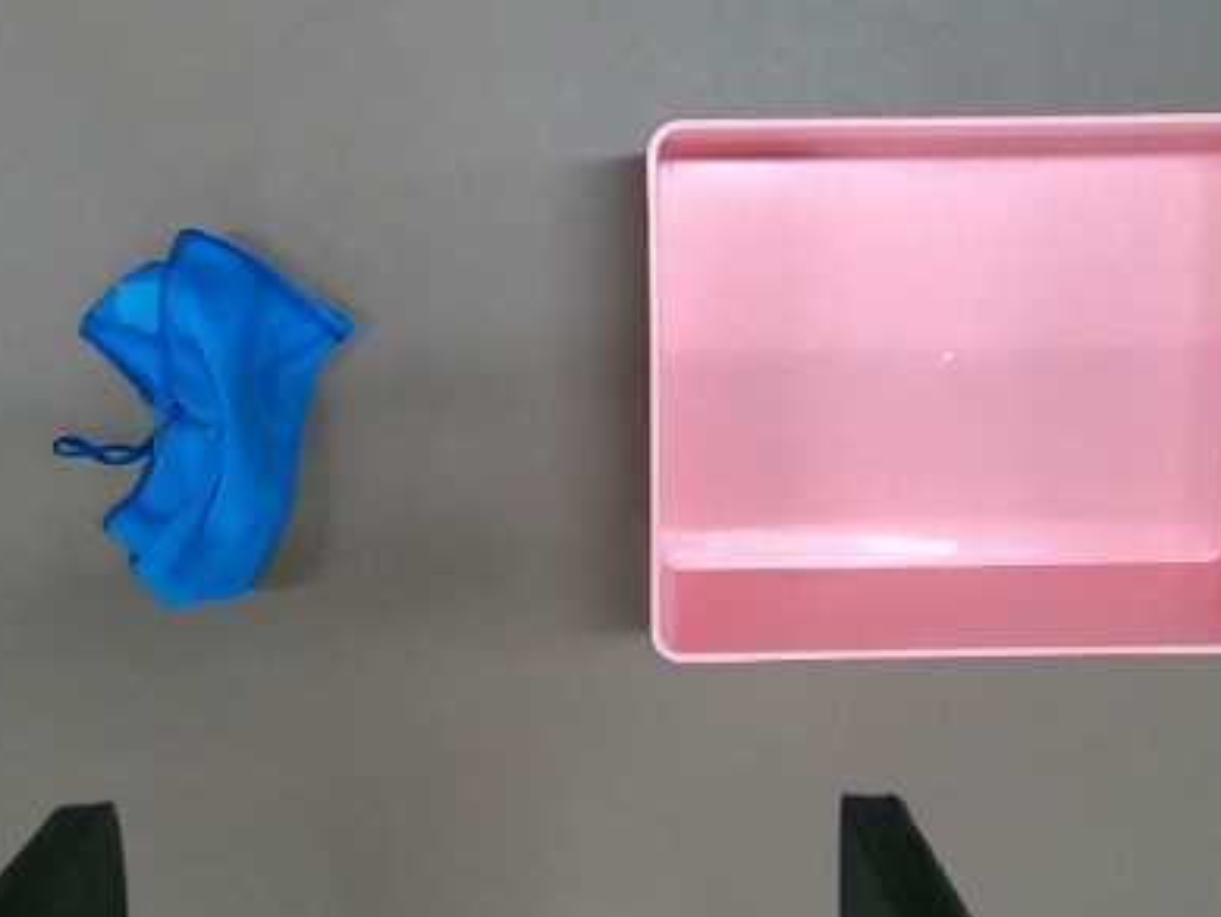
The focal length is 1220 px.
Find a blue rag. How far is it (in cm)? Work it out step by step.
Pixel: (218, 340)
Edges: (132, 565), (242, 251)
Apparent span = sqrt((242 - 132)^2 + (565 - 251)^2) = 333 px
Actual span ≈ 16.9 cm
Depth = focal length * actual span / apparent span = 1220 * 16.9 / 333 = 61.9 cm
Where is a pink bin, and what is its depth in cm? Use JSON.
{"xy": [1018, 387], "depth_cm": 62.3}
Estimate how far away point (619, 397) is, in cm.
63.1
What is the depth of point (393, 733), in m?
0.666
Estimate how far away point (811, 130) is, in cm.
52.9
